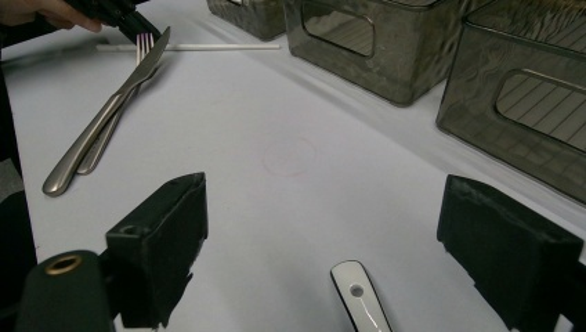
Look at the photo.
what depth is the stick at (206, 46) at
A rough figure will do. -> About 35 cm.
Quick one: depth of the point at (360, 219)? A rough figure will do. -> About 18 cm.
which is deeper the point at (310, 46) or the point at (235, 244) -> The point at (310, 46).
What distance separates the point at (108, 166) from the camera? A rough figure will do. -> About 24 cm.
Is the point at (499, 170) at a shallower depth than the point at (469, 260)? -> No.
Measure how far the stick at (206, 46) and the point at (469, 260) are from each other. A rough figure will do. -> About 35 cm.
